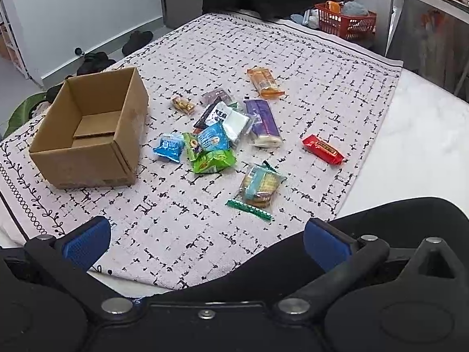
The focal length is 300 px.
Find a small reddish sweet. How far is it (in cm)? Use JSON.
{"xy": [313, 145], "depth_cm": 46.0}
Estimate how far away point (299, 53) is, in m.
0.694
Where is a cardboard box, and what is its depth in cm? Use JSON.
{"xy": [113, 106], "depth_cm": 58.2}
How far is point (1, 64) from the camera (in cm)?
179.8
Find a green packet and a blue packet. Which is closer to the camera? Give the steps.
Green packet: at (214, 161), depth ≈ 44.7 cm
Blue packet: at (172, 143), depth ≈ 49.5 cm
Comparison: 44.7 < 49.5
Answer: green packet
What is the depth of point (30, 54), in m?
1.347
